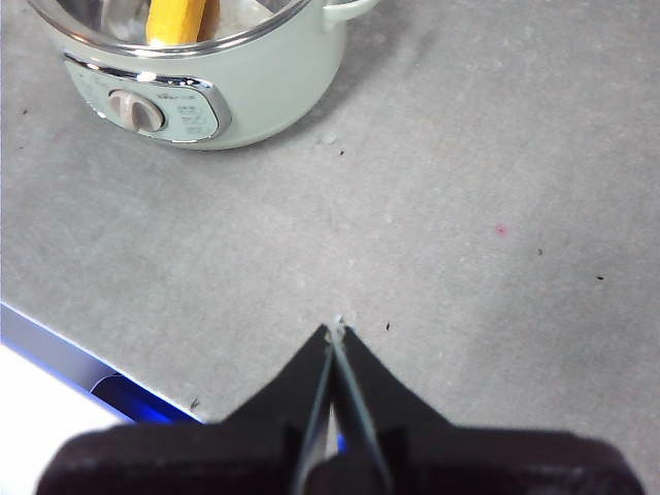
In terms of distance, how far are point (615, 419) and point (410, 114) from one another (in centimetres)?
30.9

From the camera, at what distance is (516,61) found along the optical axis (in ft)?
1.533

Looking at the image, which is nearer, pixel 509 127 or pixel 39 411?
pixel 39 411

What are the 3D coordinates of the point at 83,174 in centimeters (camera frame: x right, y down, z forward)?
(-23.0, -6.4, 42.2)

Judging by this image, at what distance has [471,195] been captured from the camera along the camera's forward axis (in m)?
0.420

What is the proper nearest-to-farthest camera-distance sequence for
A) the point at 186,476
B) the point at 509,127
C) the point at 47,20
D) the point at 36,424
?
1. the point at 186,476
2. the point at 47,20
3. the point at 36,424
4. the point at 509,127

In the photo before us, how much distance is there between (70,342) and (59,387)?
0.113ft

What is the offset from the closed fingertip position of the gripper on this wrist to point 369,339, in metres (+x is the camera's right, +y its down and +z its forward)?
(0.026, 0.051, 0.244)

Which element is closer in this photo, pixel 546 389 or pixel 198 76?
pixel 198 76

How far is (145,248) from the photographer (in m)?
0.402

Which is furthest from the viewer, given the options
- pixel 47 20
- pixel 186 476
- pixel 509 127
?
pixel 509 127

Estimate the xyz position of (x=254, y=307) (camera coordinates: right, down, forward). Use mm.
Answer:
(-70, 51, 386)

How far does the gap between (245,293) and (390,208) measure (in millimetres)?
146

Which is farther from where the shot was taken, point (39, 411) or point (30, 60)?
point (30, 60)

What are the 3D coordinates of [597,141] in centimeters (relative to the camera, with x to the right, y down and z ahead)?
(24.3, -9.8, 43.8)

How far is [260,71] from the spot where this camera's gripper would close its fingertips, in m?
0.260

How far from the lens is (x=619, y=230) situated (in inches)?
16.13

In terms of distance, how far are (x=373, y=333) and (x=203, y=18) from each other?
0.323m

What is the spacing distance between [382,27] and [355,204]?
201 millimetres

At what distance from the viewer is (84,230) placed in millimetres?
406

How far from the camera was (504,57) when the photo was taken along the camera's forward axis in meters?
0.469

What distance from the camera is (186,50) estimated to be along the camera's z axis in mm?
303

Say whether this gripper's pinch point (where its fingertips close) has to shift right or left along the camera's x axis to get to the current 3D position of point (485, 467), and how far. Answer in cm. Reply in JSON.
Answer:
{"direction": "right", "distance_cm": 1.7}

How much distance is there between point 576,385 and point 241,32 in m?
0.359

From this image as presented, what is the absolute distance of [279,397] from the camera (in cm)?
8.7

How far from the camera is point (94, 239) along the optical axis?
1.323ft

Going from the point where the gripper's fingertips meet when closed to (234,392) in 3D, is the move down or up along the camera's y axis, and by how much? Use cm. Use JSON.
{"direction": "down", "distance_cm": 8.9}
